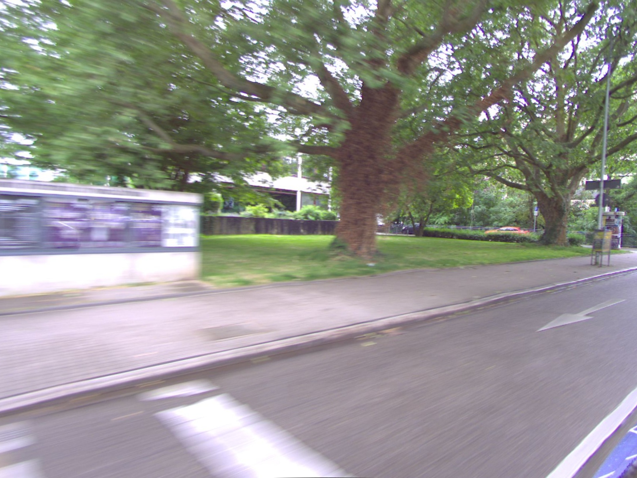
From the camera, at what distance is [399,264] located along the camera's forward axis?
11734mm

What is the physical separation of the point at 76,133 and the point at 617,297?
12709 millimetres

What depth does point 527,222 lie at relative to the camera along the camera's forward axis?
50.3 meters

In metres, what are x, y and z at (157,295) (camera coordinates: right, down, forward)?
(-2.83, 0.95, 7.02)

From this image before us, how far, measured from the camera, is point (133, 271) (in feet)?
25.2

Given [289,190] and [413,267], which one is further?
[289,190]

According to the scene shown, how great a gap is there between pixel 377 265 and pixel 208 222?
17.8m

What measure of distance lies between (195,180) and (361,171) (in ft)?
41.8

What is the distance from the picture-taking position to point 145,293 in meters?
7.05

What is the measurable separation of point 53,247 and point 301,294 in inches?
174

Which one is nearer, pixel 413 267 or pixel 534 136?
pixel 413 267

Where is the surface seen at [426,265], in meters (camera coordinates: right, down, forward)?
(3.42, 0.78, 12.39)

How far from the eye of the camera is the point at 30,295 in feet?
21.2

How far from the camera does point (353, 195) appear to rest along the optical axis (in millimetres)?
12894

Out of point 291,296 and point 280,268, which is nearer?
point 291,296

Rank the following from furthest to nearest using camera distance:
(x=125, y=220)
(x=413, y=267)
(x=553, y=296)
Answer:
1. (x=413, y=267)
2. (x=553, y=296)
3. (x=125, y=220)

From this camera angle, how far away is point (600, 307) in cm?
809

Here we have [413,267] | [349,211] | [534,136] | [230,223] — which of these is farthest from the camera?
[230,223]

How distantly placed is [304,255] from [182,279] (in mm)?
5086

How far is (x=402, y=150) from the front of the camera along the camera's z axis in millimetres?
11893

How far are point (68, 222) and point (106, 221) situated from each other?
0.62 metres

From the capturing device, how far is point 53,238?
689 centimetres

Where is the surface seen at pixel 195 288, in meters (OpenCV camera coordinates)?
(-2.36, 0.92, 7.63)
